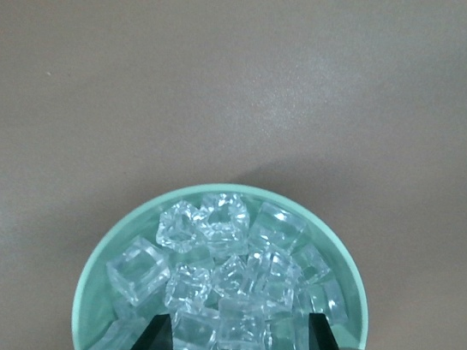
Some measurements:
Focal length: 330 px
From the end effector fingertips to the pale green bowl at (93, 287) it is 72 mm.
